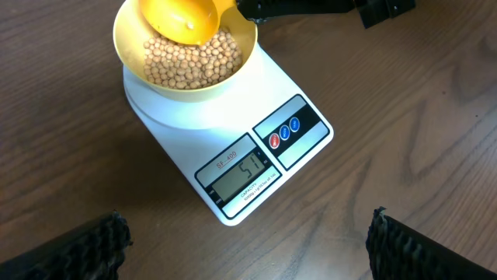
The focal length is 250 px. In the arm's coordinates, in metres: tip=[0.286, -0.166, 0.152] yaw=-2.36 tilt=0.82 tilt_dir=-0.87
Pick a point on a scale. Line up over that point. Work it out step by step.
Scale: at (203, 128)
Spot straight below the gripper: (233, 233)
Error right in the image ≈ -0.034 m
Error up in the image ≈ 0.095 m
Image right, in the arm's axes = (cos(yaw), sin(yaw)) = (cos(-2.36), sin(-2.36)) = (-0.710, -0.704)
Image up, in the arm's axes = (-sin(yaw), cos(yaw)) = (0.704, -0.710)
Move = error right × image right + error up × image up = -0.034 × (-0.710, -0.704) + 0.095 × (0.704, -0.710) = (0.091, -0.044) m
New position = tip + move = (0.286, -0.166) + (0.091, -0.044) = (0.377, -0.210) m
Length of the move = √(0.091² + (-0.044)²) = 0.101 m
Already lined up (within 0.02 m)? 0.101 ≥ 0.02, so no
